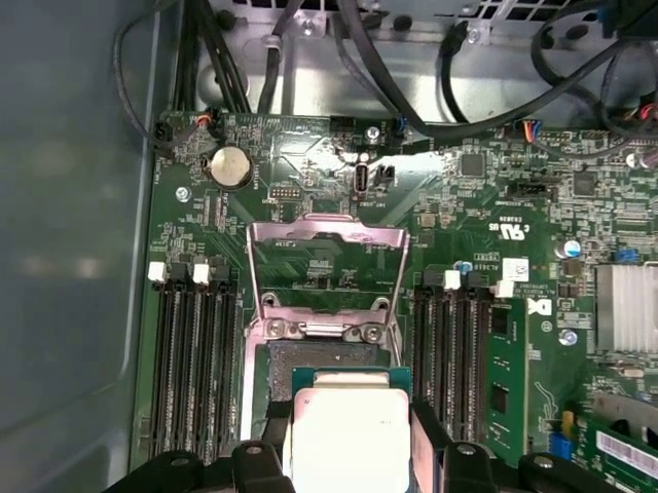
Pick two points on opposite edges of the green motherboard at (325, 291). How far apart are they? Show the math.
True span ≈ 22.4 cm
Endpoints: (144, 291), (595, 291)
Span in the image = 595 - 144 = 451 px
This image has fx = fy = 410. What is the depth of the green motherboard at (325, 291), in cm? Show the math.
Depth = focal length * true span / span in the image = 410 * 22.4 / 451 = 20.4 cm
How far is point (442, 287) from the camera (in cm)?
18.9
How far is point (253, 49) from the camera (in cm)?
23.1
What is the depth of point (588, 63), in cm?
19.3
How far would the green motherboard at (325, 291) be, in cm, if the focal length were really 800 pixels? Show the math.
Depth = focal length * true span / span in the image = 800 * 22.4 / 451 = 39.7 cm
